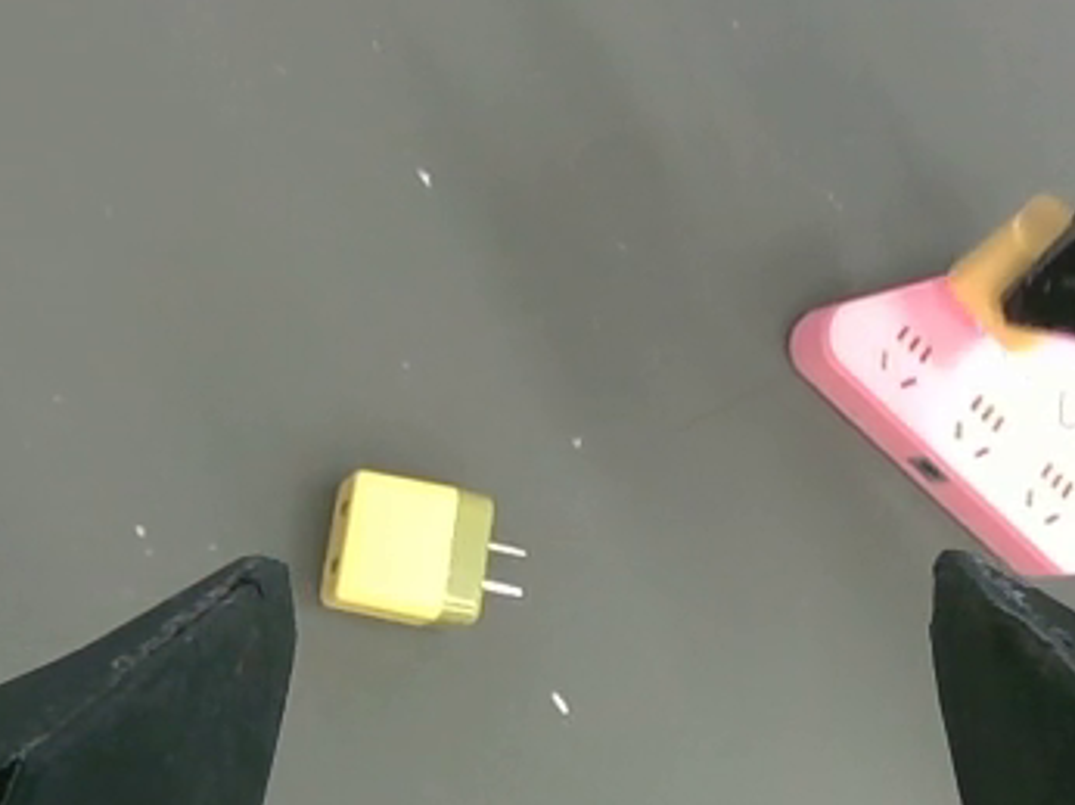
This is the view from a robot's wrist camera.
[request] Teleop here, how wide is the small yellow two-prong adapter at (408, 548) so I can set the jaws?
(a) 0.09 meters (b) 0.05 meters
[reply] (b)
